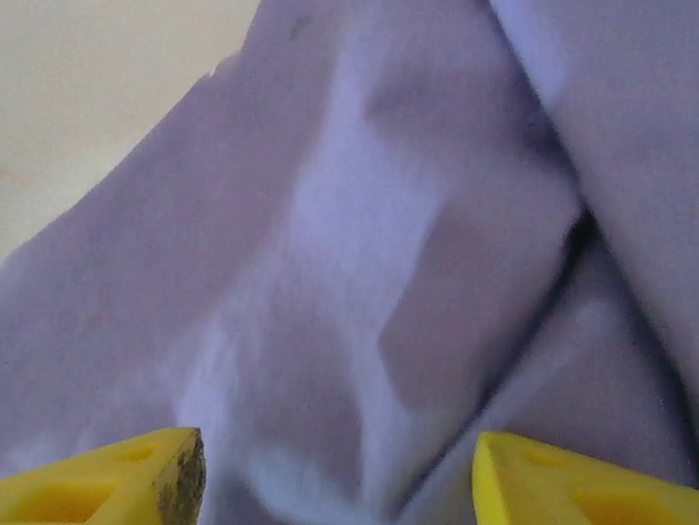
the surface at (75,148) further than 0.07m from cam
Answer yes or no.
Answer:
Yes
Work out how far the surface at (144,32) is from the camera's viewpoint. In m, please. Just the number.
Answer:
0.156
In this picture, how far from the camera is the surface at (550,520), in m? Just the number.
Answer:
0.063
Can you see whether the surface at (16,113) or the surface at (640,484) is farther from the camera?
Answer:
surface at (16,113)
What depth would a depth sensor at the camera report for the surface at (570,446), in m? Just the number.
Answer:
0.087
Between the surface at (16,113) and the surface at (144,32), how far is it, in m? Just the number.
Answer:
0.050
